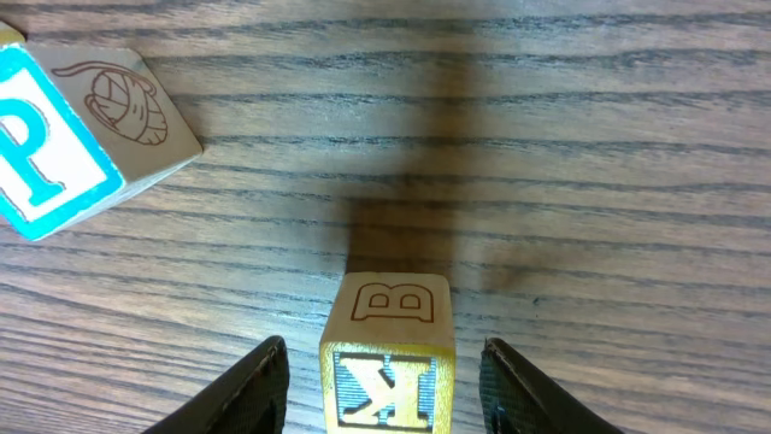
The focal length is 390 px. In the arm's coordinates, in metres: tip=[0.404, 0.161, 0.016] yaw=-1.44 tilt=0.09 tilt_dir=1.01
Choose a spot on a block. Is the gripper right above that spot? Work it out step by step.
Block: at (387, 351)
Spot straight below the gripper: (381, 358)
Error right in the picture ≈ 0.003 m
Error up in the picture ≈ 0.012 m
Picture right, in the arm's axes = (cos(yaw), sin(yaw)) = (cos(-1.44), sin(-1.44)) = (0.130, -0.991)
Picture up, in the arm's axes = (-sin(yaw), cos(yaw)) = (0.991, 0.130)
Move = error right × picture right + error up × picture up = 0.003 × (0.130, -0.991) + 0.012 × (0.991, 0.130) = (0.012, -0.001) m
Target = tip + move = (0.404, 0.161) + (0.012, -0.001) = (0.416, 0.160) m
Length of the move = √(0.012² + (-0.001)²) = 0.012 m
Lined up (within 0.02 m)? 0.012 < 0.02, so yes
